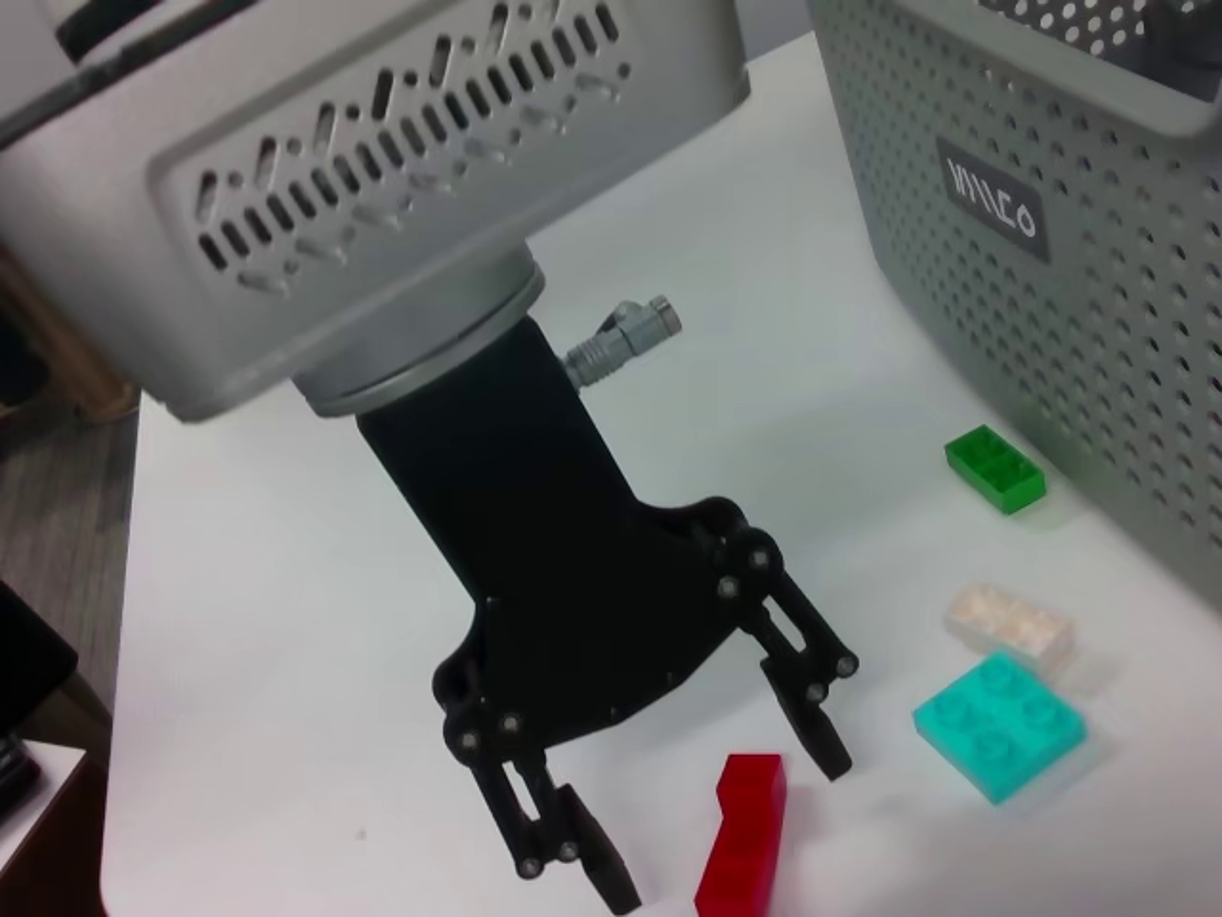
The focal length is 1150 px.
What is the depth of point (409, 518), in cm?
48.1
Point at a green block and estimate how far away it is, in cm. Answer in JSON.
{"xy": [993, 469], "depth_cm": 36.9}
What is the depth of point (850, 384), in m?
0.44
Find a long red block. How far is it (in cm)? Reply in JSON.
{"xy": [743, 837], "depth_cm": 30.5}
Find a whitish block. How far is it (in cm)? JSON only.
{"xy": [1012, 619], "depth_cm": 32.9}
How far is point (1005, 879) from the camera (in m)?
0.28
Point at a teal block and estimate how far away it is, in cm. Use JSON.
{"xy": [997, 723], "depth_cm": 30.7}
